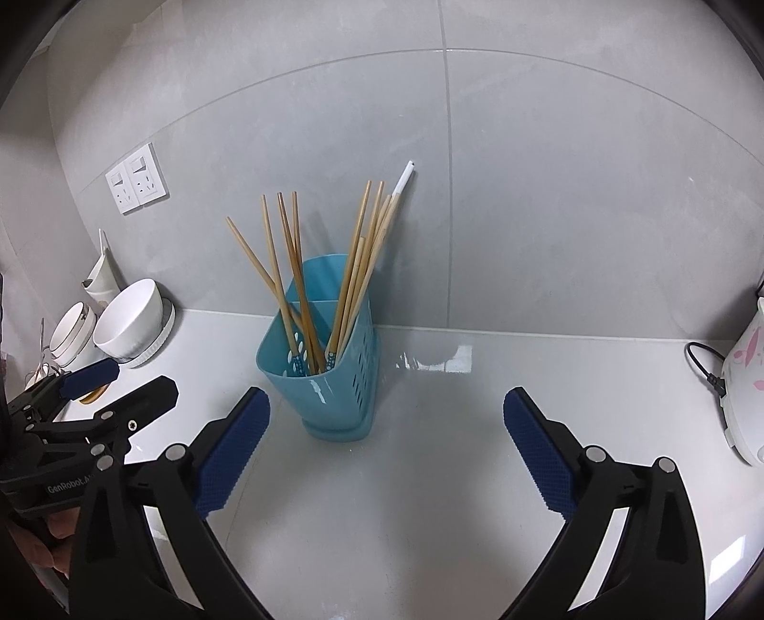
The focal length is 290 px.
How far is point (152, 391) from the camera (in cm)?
10.7
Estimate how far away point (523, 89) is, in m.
0.18
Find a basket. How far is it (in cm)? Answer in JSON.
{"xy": [333, 401], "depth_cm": 23.7}
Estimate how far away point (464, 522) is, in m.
0.22
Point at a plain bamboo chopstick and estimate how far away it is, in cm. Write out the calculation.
Position in the image: (354, 246)
Edge pixels: (330, 355), (367, 181)
Apparent span = √((367 - 330)² + (355 - 181)²) = 178 px
Real span ≈ 16.4 cm
Depth = focal length · real span / apparent span = 290 · 16.4 / 178 = 26.7 cm
